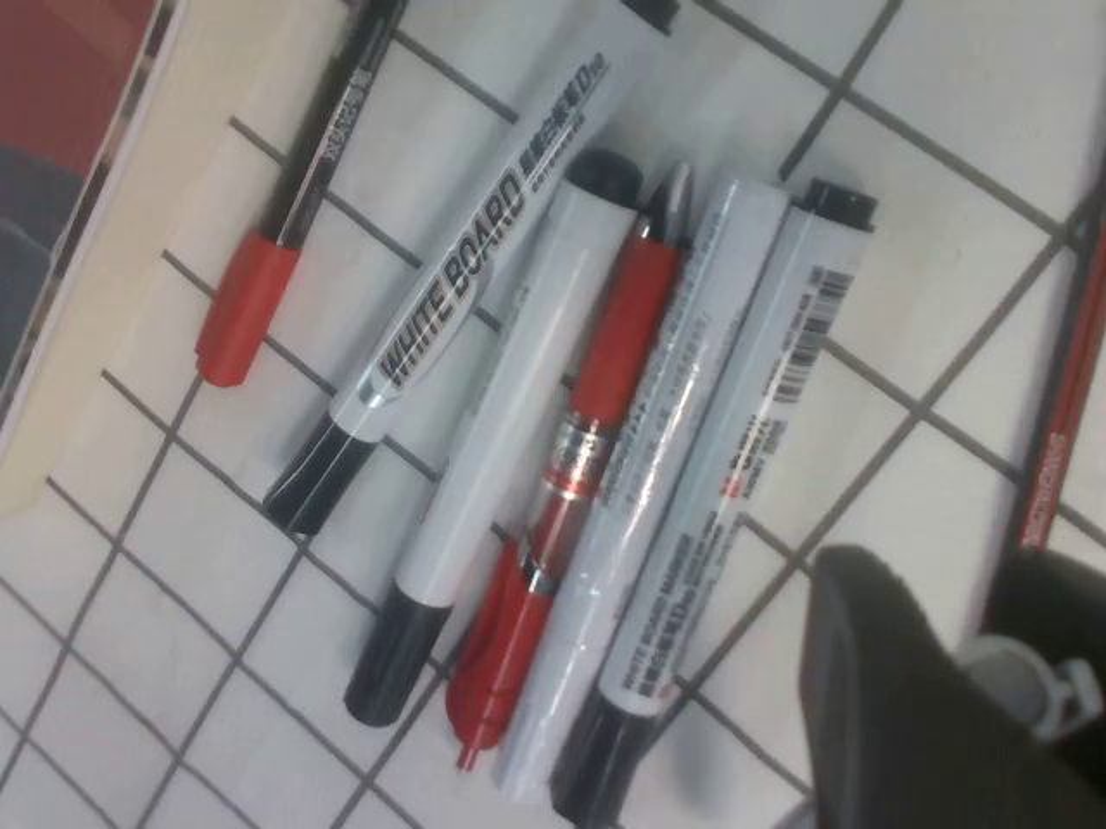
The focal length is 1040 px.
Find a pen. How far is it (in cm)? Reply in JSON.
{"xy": [481, 695], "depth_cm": 23.9}
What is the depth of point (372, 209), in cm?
24.3
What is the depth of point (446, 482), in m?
0.229
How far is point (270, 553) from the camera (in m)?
0.270
